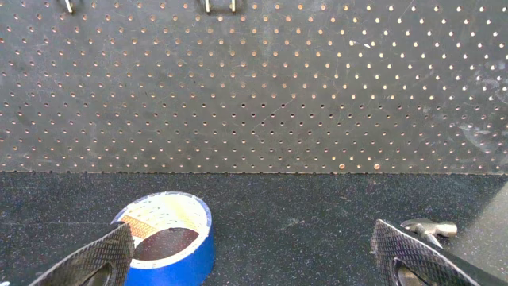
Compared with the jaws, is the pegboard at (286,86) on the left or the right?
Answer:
Looks like right.
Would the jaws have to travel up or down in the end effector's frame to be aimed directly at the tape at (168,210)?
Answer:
The gripper should go down.
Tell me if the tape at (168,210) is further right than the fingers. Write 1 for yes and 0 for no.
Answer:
0
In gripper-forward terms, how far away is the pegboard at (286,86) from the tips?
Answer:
250 mm.
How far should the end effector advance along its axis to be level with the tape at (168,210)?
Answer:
Roughly 138 mm.
